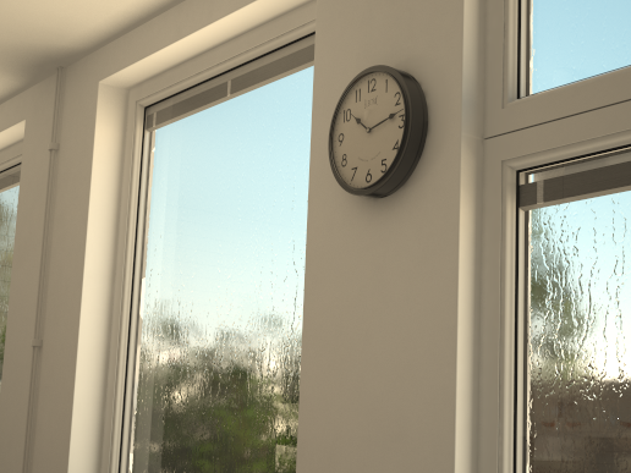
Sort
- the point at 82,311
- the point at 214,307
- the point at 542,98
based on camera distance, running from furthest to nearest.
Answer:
1. the point at 82,311
2. the point at 214,307
3. the point at 542,98

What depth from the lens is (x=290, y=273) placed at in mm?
3661

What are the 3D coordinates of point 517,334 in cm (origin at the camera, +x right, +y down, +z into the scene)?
(51, 25, 270)

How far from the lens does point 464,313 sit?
8.96ft

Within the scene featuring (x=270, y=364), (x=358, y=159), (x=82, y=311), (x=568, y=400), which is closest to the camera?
(x=568, y=400)

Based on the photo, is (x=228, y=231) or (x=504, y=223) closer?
(x=504, y=223)

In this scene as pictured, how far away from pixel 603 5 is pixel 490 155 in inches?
18.8

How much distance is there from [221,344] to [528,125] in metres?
1.65

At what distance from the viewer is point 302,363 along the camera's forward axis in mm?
3226

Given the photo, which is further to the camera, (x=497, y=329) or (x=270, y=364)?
(x=270, y=364)

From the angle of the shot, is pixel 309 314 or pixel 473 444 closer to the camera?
pixel 473 444

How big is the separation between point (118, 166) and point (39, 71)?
0.72m

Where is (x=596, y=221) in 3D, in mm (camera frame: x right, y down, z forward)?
(670, -36, 2544)

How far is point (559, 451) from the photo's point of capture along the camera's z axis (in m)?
2.53

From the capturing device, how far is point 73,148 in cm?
481

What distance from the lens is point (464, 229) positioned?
9.08ft

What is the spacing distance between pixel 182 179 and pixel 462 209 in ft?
6.00

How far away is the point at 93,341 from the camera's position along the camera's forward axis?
454 centimetres

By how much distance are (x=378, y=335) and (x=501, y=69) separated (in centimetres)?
79

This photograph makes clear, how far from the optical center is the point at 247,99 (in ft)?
13.3

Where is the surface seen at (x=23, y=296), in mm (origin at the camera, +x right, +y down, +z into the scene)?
(-1297, 270, 5023)

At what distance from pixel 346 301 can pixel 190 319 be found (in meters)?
1.20

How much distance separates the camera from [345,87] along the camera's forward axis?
128 inches
